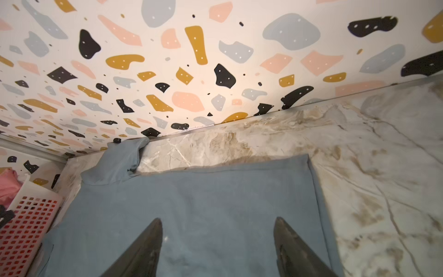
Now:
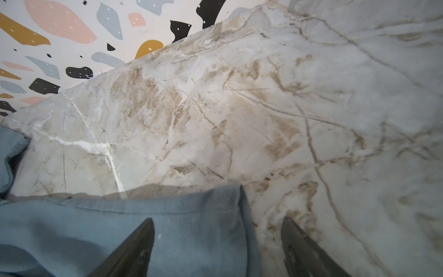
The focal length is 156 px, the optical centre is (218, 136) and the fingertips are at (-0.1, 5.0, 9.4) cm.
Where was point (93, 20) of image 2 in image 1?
[208, 101]
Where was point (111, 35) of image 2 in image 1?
[214, 108]
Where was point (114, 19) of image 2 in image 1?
[222, 101]
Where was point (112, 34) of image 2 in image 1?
[215, 108]
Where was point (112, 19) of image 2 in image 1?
[220, 101]
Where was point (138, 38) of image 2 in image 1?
[232, 111]
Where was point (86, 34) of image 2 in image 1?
[199, 107]
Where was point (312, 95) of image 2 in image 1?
[390, 181]
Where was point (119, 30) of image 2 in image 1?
[221, 106]
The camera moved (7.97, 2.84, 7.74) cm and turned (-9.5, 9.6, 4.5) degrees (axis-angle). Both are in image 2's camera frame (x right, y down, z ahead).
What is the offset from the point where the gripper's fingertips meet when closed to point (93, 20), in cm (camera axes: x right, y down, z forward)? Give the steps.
Match in image 1: (208, 101)
Lens distortion: small
With the camera's turn undone = (208, 101) rotated by (9.5, -9.6, -4.5) degrees = (176, 73)
Parallax in x = 176 − 93 = 83 px
Pixels from centre = 176 − 218 = -42 px
Depth = (focal length × move right − pixels from centre × move ahead) / parallax = (156 × 7.97 − (-42) × 7.74) / 83 = (1243.32 − (-325.08)) / 83 = 1568.4 / 83 = 18.9 cm
Right of the camera ≈ -15.2 cm
Down from the camera ≈ -13.3 cm
Offset = (right, down, depth) − fingertips = (-15.2, -13.3, 18.9) − (-0.1, 5.0, 9.4) = (-15.1, -18.3, 9.5) cm
Is that point where the fingertips would close? no
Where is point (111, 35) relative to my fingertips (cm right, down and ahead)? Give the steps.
Match in image 1: (214, 108)
Lens distortion: small
With the camera's turn undone = (214, 108) rotated by (9.5, -9.6, -4.5) degrees = (183, 81)
Parallax in x = 183 − 111 = 72 px
Pixels from centre = 183 − 218 = -35 px
Depth = (focal length × move right − pixels from centre × move ahead) / parallax = (156 × 7.97 − (-35) × 7.74) / 72 = (1243.32 − (-270.9)) / 72 = 1514.22 / 72 = 21.0 cm
Right of the camera ≈ -14.5 cm
Down from the camera ≈ -12.8 cm
Offset = (right, down, depth) − fingertips = (-14.5, -12.8, 21.0) − (-0.1, 5.0, 9.4) = (-14.4, -17.8, 11.6) cm
Is that point where the fingertips would close? no
